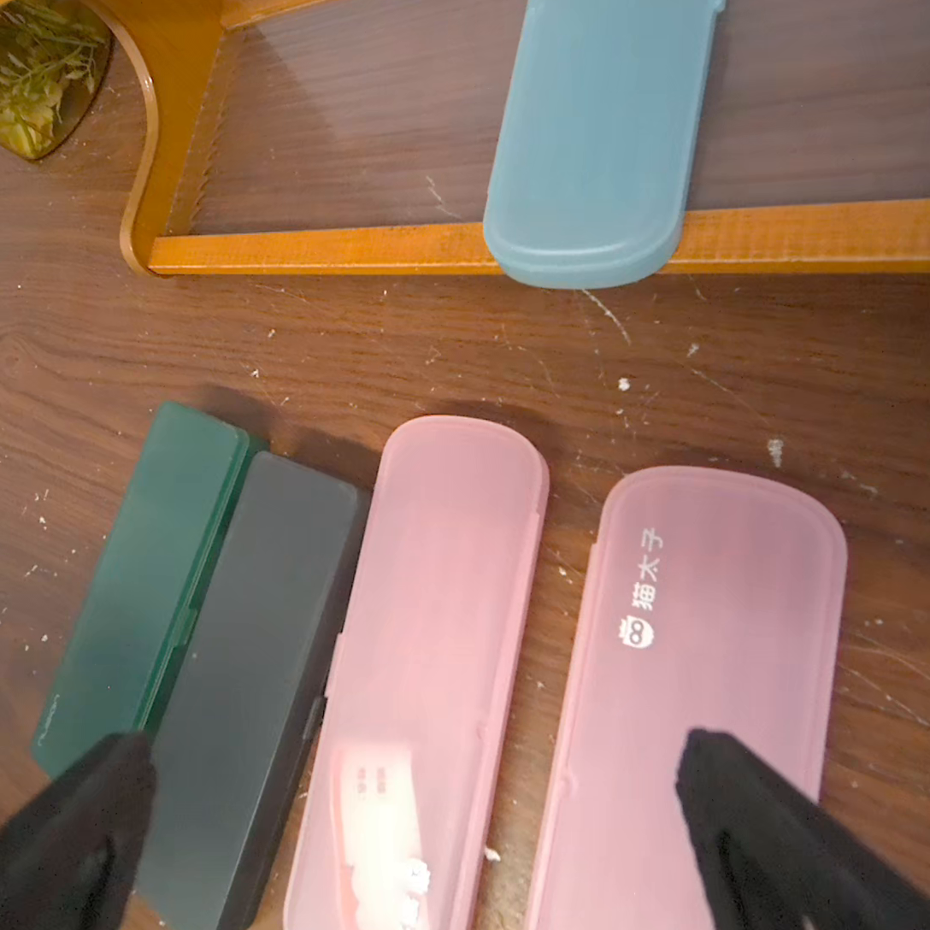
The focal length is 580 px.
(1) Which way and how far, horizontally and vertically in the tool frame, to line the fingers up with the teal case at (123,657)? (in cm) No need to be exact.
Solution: 14 left, 14 down
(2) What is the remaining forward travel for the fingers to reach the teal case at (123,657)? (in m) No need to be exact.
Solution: 0.16
